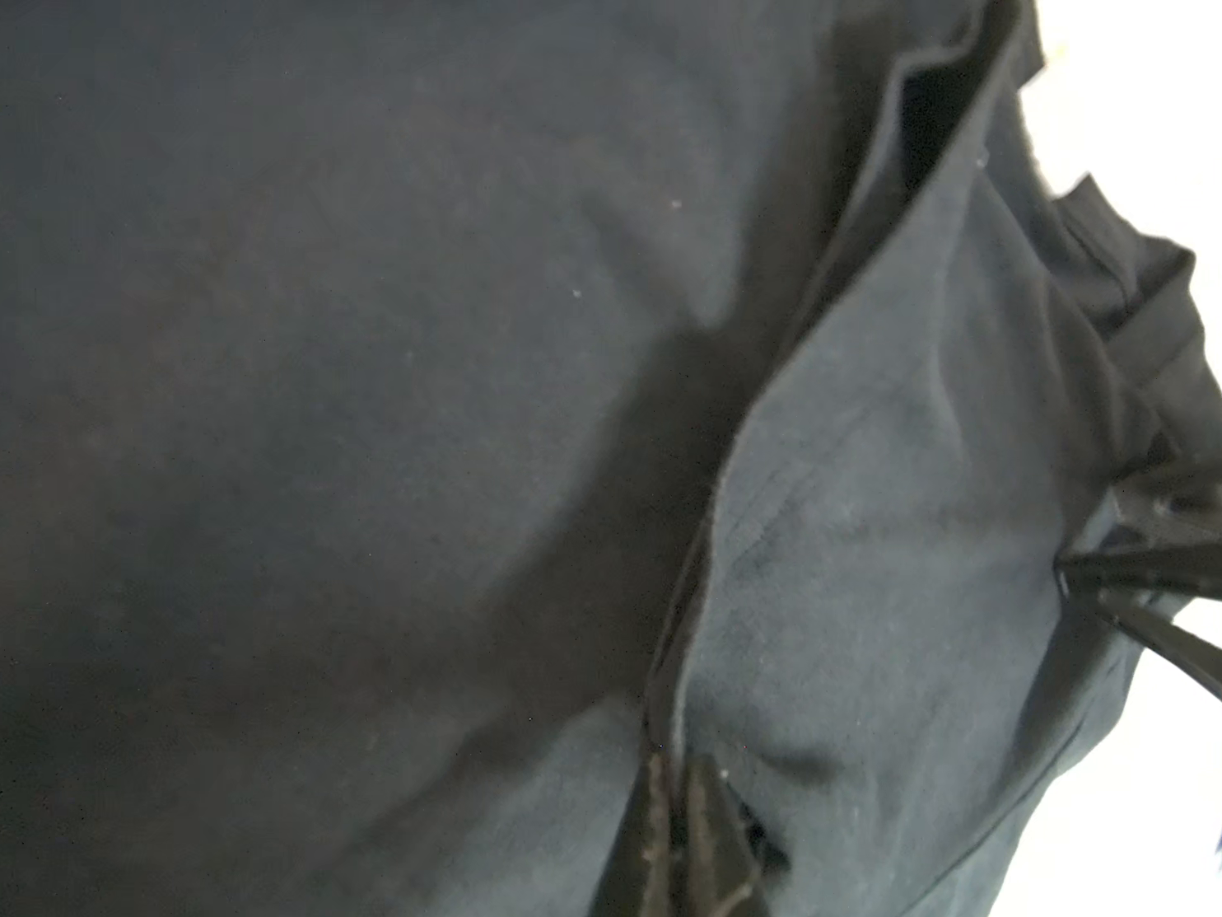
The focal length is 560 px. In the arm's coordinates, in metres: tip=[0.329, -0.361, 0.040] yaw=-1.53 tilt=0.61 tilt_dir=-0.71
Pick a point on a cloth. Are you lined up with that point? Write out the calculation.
Cloth: at (417, 317)
Going straight down, the gripper lands at: (635, 746)
Offset right in the image ≈ -0.038 m
Offset up in the image ≈ 0.075 m
Image right, in the arm's axes = (cos(yaw), sin(yaw)) = (cos(-1.53), sin(-1.53)) = (0.041, -0.999)
Image up, in the arm's axes = (-sin(yaw), cos(yaw)) = (0.999, 0.041)
Move = offset right * image right + offset up * image up = -0.038 * (0.041, -0.999) + 0.075 * (0.999, 0.041) = (0.073, 0.041) m
New position = tip + move = (0.329, -0.361) + (0.073, 0.041) = (0.402, -0.320) m
Distance to move = sqrt(0.073^2 + 0.041^2) = 0.084 m
Lined up (within 0.02 m)? 0.084 >= 0.02, so no
